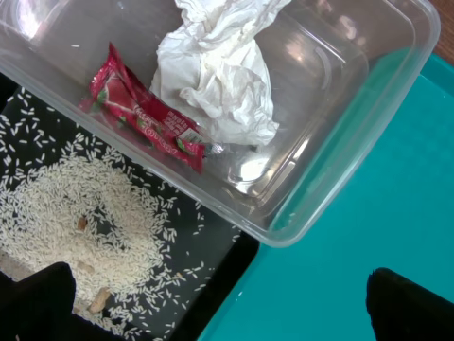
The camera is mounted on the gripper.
How far up or down in the gripper frame must the TCP shift to be aligned with the red sauce packet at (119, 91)? Relative to where the jaws point in the wrist view, the red sauce packet is 20mm up.
Give the lateral move that would center the gripper on the red sauce packet. With respect to the gripper tips, the lateral displacement of the red sauce packet is 84mm left.
